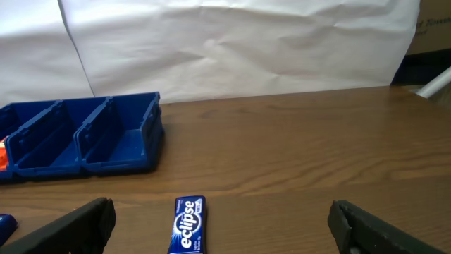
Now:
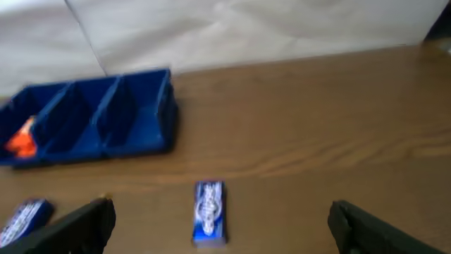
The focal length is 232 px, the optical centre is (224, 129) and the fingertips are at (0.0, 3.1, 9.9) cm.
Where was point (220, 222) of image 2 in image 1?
[199, 238]
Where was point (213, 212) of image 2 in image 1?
[193, 227]
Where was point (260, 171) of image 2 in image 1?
[242, 190]
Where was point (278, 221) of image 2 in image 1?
[260, 239]
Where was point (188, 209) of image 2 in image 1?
[166, 226]
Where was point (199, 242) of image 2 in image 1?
out of view
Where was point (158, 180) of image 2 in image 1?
[138, 199]
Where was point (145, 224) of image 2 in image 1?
[118, 242]
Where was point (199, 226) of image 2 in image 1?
[177, 240]
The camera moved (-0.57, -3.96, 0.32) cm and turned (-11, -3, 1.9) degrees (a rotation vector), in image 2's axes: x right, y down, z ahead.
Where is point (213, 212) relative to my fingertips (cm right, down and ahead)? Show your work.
In image 1: (193, 227)
Lens distortion: small
With the camera's turn undone = (193, 227) rotated by (11, 3, -1.9) degrees = (209, 178)
Shift in y = 178 - 212 = -34 px
Pixels from centre = 178 - 129 = 49 px
Depth = (focal length * move down - pixels from centre * move ahead) / shift = (232 * (-3.96) - 49 * 0.32) / (-34) = (-918.72 - 15.68) / (-34) = -934.4 / (-34) = 27.5 cm
Right of the camera ≈ -1.2 cm
Down from the camera ≈ 10.0 cm
From the fingertips = (right, down, depth) - fingertips = (-1.2, 10.0, 27.5) - (0.0, 3.1, 9.9) = (-1.2, 6.9, 17.6) cm
If I closed now, would that point be between the fingertips? no
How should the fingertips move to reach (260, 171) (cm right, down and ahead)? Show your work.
In image 1: (242, 190)
Lens distortion: small
With the camera's turn undone = (242, 190) rotated by (11, 3, -1.9) degrees = (255, 144)
Shift in y = 144 - 171 = -27 px
Pixels from centre = 144 - 129 = 15 px
Depth = (focal length * move down - pixels from centre * move ahead) / shift = (232 * (-3.96) - 15 * 0.32) / (-27) = (-918.72 - 4.8) / (-27) = -923.52 / (-27) = 34.2 cm
Right of the camera = (x - centre x) * depth / focal length = (260 - 224) * 34.2 / 232 = 5.3 cm
Down from the camera = (y - centre y) * depth / focal length = (171 - 129) * 34.2 / 232 = 6.2 cm
From the fingertips = (right, down, depth) - fingertips = (5.3, 6.2, 34.2) - (0.0, 3.1, 9.9) = (5.3, 3.1, 24.3) cm
If I closed now, would that point be between the fingertips? no
